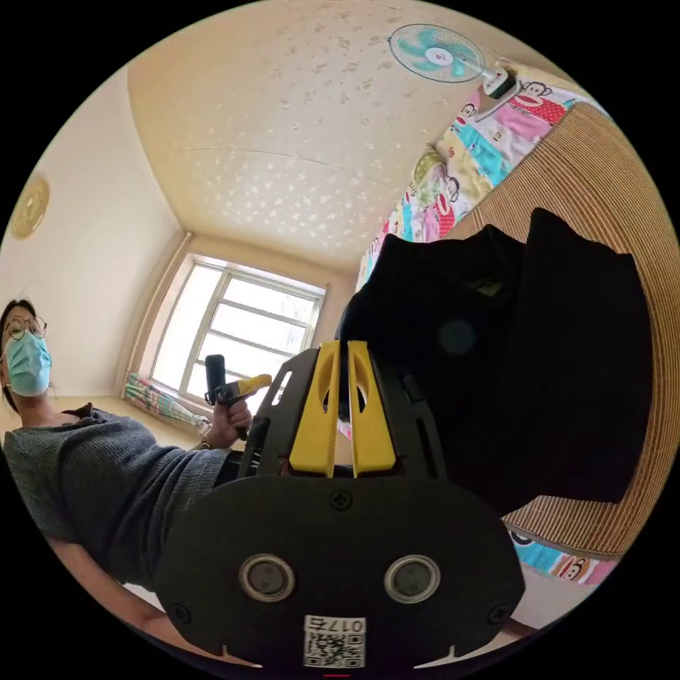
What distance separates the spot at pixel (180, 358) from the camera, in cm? Somewhere near 199.3 centimetres.
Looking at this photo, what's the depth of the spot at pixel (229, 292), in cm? It's 223.8 centimetres away.
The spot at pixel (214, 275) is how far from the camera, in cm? I'd say 220.1 centimetres.
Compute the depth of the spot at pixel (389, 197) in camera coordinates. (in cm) 116.7 centimetres from the camera.
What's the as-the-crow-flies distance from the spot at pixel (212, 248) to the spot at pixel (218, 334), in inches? Somewhere around 43.1 inches.
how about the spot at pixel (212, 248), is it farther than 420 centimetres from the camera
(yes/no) No.
